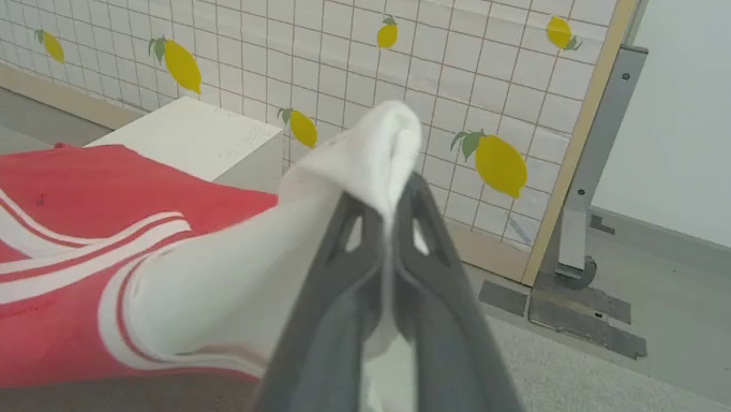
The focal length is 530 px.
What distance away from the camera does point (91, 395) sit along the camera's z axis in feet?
0.82

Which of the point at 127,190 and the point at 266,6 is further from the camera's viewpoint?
the point at 266,6

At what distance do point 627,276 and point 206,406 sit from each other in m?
0.85

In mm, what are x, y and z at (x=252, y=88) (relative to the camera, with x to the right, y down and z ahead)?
(-195, -204, 903)

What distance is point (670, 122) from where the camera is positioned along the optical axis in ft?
2.69

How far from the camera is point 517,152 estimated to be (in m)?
0.76

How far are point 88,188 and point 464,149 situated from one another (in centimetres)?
55.0

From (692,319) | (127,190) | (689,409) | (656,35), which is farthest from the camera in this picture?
(692,319)

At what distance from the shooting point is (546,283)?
2.871 feet

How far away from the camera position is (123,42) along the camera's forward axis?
3.190 ft

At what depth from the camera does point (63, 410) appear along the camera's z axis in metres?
0.24

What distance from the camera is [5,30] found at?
3.613 ft

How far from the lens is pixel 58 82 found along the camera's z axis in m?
1.11

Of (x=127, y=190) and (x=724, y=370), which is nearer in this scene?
(x=127, y=190)

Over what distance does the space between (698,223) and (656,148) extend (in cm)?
15.4

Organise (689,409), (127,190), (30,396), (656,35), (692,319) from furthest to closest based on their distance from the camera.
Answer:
(692,319), (656,35), (127,190), (689,409), (30,396)

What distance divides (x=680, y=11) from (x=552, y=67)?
0.24m

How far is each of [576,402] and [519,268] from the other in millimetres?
589

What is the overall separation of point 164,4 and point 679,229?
3.175 ft

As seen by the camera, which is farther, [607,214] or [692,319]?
[607,214]

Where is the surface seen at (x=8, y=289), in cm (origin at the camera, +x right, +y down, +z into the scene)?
(-14.4, 3.3, 21.9)

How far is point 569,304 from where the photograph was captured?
2.769ft

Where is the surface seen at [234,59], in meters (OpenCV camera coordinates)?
(-0.224, -0.251, 0.886)
